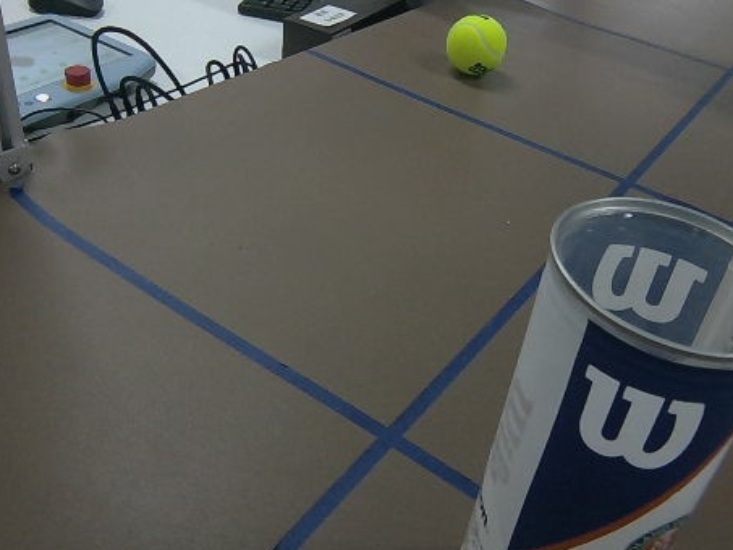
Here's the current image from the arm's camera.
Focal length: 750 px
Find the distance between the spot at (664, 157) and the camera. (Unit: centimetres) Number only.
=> 74.7
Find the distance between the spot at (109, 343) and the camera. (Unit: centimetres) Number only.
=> 47.0
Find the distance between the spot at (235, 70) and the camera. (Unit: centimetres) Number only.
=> 90.0
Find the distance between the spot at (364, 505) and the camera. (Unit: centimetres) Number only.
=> 39.9
